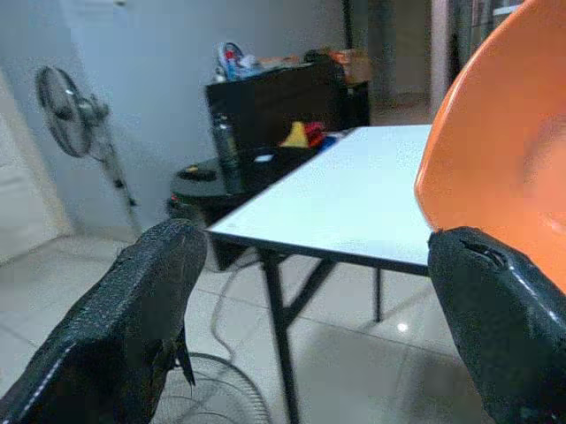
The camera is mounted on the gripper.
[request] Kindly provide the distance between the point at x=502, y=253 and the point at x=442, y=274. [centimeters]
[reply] Looks like 2.0 cm.
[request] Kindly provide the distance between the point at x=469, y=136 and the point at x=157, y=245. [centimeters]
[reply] Looks like 19.8 cm.
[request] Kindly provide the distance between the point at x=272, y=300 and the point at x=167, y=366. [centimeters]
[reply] Looks like 58.9 cm.
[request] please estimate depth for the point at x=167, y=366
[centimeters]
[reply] Close to 7.8 cm.
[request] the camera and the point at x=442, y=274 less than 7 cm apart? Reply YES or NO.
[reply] NO.
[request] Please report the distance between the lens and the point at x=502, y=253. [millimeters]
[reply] 74 mm, roughly.
